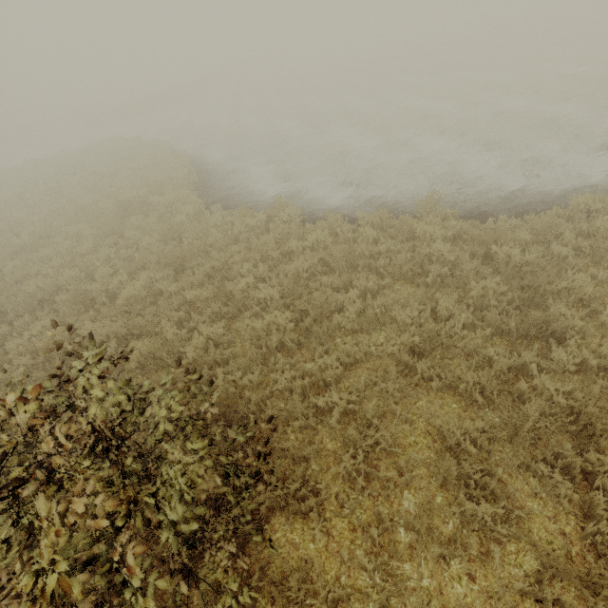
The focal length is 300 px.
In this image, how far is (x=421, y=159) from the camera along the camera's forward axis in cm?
1089

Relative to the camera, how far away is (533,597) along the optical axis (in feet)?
9.00

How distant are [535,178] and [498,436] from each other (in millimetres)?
7843

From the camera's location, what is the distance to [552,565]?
2.84 metres

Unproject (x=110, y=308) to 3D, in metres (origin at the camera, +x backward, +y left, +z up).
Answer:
(-6.87, 4.37, -0.10)

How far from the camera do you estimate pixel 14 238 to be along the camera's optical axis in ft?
36.0

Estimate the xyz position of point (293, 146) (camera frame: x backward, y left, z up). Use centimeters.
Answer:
(-1517, 55, 785)

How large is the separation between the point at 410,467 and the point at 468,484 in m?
0.63

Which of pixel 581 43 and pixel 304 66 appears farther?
pixel 304 66

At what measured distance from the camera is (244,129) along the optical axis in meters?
20.4

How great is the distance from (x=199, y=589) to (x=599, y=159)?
493 inches

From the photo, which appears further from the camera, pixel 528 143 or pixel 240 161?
pixel 240 161

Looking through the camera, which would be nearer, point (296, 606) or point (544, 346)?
point (296, 606)

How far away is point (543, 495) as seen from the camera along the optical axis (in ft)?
10.8

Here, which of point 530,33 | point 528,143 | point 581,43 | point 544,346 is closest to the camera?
point 544,346

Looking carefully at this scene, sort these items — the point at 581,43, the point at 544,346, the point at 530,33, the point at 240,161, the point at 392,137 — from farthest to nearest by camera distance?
the point at 530,33 → the point at 581,43 → the point at 240,161 → the point at 392,137 → the point at 544,346

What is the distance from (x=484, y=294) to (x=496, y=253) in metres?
1.26

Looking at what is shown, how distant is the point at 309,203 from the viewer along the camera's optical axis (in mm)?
9852

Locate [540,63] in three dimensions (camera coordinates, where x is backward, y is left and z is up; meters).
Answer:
(-17.33, -13.46, 13.73)

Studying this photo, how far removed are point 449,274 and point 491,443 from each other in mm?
3233

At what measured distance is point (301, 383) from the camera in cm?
457
